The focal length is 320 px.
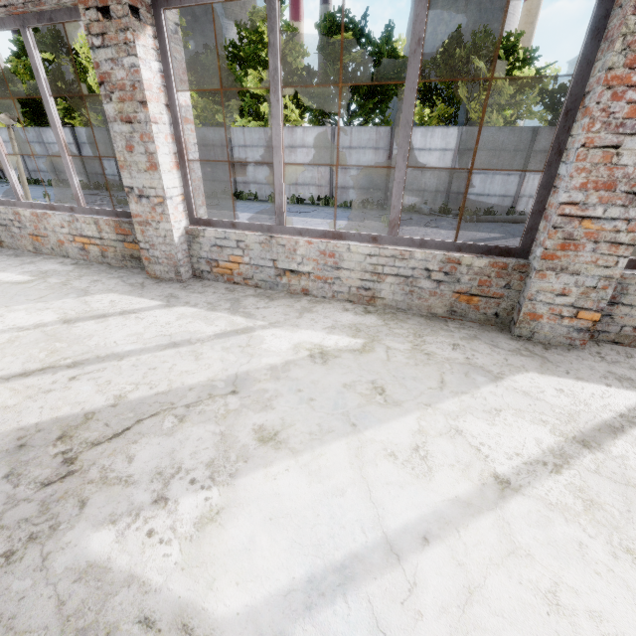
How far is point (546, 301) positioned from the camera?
288 cm

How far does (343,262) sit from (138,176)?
8.51 ft

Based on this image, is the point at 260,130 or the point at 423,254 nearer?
the point at 423,254

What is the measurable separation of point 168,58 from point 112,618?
176 inches

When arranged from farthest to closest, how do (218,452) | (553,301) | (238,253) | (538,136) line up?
(538,136), (238,253), (553,301), (218,452)

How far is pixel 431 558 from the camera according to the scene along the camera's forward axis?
1426mm

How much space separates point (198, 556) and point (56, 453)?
3.74ft

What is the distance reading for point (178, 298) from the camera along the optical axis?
3.80 meters

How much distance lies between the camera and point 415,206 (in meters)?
16.2

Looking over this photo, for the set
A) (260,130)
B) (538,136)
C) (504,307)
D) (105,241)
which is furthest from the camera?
(260,130)

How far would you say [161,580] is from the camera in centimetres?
134

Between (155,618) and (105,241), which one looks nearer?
(155,618)

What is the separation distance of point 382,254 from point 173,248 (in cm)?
259

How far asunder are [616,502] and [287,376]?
2.07 m

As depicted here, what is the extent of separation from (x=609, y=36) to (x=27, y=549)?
4.51m

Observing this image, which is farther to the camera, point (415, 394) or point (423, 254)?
point (423, 254)

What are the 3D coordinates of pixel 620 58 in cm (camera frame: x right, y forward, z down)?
(198, 208, -170)

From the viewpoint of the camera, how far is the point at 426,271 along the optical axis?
3.30 metres

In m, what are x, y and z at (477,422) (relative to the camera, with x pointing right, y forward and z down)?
(1.07, 2.14, 0.71)

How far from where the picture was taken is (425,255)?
3.24 metres

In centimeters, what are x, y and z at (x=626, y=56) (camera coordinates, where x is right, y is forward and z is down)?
(201, 207, -171)

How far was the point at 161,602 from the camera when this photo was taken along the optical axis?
4.18ft

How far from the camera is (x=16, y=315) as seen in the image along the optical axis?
337 cm
